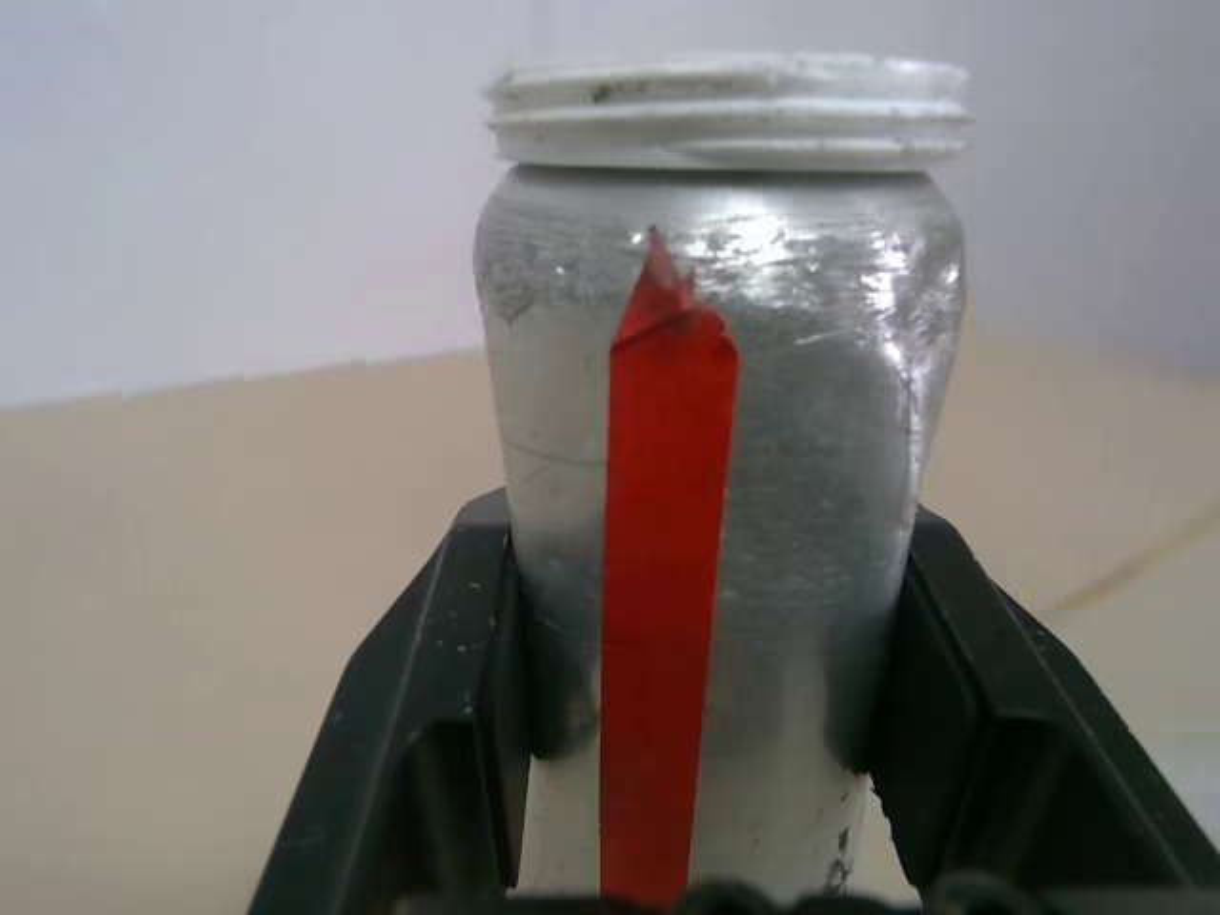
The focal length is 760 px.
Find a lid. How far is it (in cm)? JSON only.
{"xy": [776, 113], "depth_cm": 5.5}
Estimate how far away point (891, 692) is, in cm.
7.3
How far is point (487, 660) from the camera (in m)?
0.061
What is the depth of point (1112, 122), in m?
0.777
